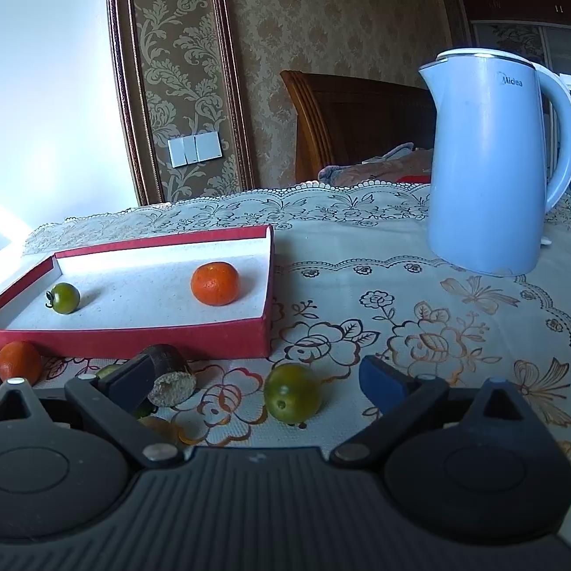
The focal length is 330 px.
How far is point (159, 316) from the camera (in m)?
0.29
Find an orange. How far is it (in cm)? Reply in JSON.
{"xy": [216, 280], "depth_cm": 27.6}
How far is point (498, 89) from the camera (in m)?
0.20
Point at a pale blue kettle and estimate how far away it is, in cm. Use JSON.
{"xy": [491, 195], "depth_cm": 25.2}
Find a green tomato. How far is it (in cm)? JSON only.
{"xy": [291, 389], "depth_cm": 16.1}
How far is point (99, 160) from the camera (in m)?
0.85
